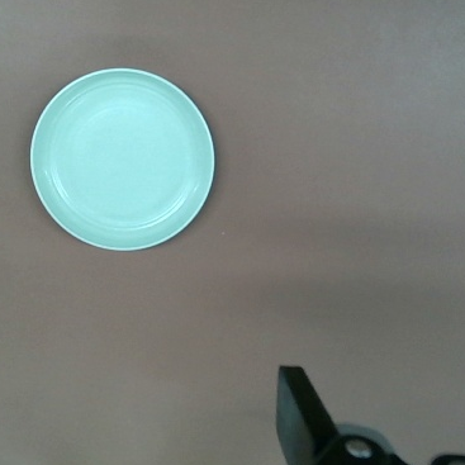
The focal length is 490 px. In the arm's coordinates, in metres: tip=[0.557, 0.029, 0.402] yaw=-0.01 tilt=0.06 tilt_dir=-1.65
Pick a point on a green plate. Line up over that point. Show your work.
Green plate: at (121, 160)
Spot straight below the gripper: (158, 188)
Gap right in the picture ≈ -0.042 m
Gap up in the picture ≈ 0.034 m
Picture right, in the arm's axes = (cos(yaw), sin(yaw)) = (cos(-0.01), sin(-0.01)) = (1.000, -0.010)
Picture up, in the arm's axes = (-sin(yaw), cos(yaw)) = (0.010, 1.000)
Move = gap right × picture right + gap up × picture up = -0.042 × (1.000, -0.010) + 0.034 × (0.010, 1.000) = (-0.042, 0.034) m
Target = tip + move = (0.557, 0.029) + (-0.042, 0.034) = (0.515, 0.063) m
Distance to move = √((-0.042)² + 0.034²) = 0.054 m
Lined up before the move (within 0.02 m)? 0.054 ≥ 0.02, so no
